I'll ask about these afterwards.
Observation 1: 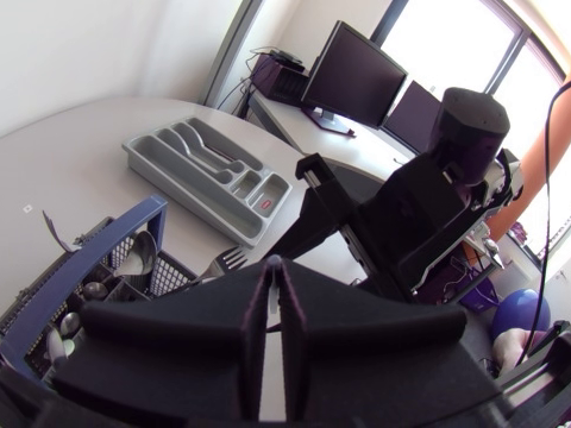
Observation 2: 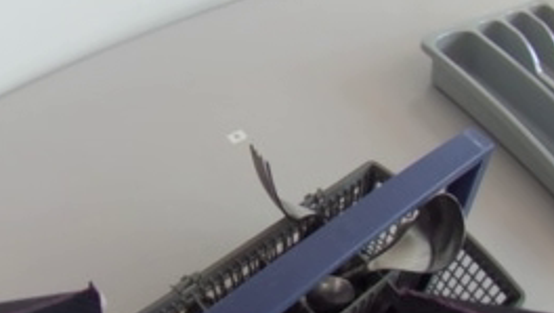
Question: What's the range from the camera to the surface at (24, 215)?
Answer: 45.9 centimetres

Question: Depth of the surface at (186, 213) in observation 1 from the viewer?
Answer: 52.5 centimetres

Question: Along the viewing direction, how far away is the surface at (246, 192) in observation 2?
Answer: 47.5 centimetres

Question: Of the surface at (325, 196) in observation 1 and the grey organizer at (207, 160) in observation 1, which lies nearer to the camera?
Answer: The surface at (325, 196) in observation 1

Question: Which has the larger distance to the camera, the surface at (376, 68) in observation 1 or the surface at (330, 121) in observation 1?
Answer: The surface at (330, 121) in observation 1

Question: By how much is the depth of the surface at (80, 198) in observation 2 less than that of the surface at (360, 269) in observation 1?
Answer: 19.5 centimetres

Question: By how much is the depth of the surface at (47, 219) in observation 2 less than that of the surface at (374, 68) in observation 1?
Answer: 80.3 centimetres

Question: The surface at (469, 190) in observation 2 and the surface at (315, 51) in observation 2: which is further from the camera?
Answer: The surface at (315, 51) in observation 2

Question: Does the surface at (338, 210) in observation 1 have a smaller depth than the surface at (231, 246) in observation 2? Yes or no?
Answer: Yes

